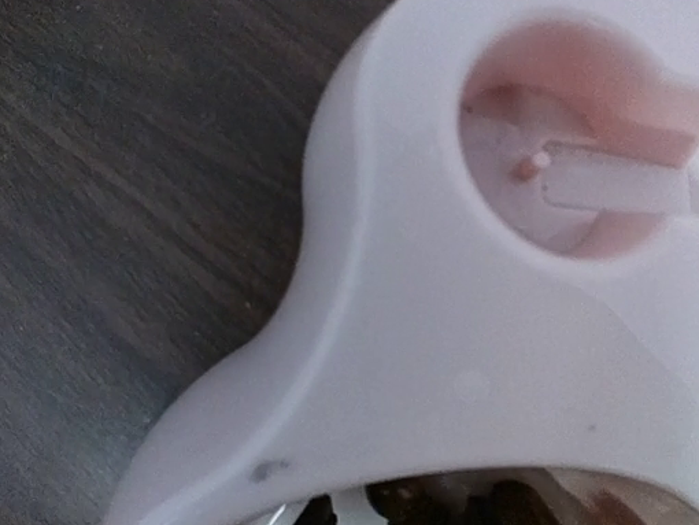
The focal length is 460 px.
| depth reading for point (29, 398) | 107 millimeters |
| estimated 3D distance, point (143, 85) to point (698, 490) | 146 millimeters |
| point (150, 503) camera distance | 54 millimeters |
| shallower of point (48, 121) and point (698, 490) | Point (698, 490) |
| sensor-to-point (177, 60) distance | 108 millimeters |
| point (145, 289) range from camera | 106 millimeters |
